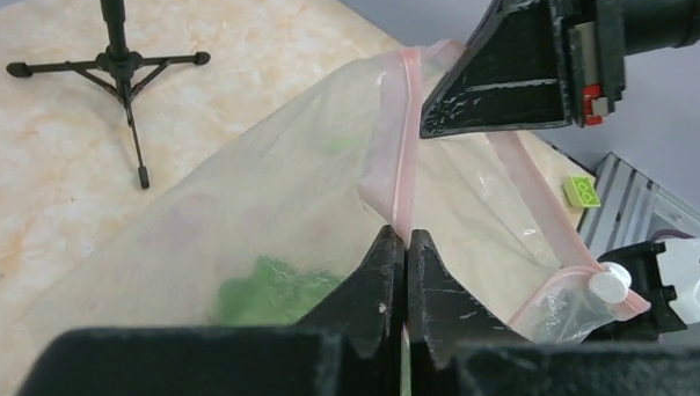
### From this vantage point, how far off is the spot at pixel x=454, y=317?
Approx. 3.2 inches

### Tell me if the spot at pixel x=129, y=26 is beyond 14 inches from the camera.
Yes

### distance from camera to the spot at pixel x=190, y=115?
Approx. 23.1 inches

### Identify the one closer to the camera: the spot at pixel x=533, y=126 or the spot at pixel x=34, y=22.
The spot at pixel x=533, y=126

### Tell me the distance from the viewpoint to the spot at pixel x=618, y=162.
Approx. 28.6 inches

